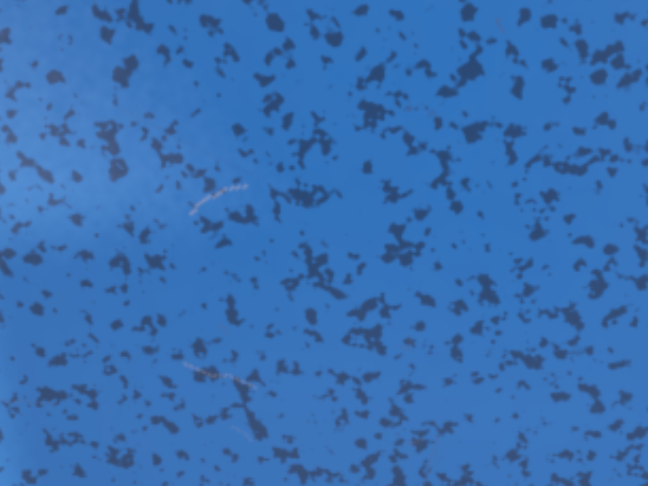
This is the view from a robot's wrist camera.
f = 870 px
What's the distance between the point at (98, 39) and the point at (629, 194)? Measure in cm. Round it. 7 centimetres
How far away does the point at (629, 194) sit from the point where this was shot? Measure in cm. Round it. 11 centimetres
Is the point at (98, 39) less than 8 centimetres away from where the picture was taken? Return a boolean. false
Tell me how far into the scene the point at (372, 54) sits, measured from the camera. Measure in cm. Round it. 11 centimetres
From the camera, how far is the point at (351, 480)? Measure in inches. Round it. 5 inches
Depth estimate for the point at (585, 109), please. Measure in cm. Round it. 11 centimetres
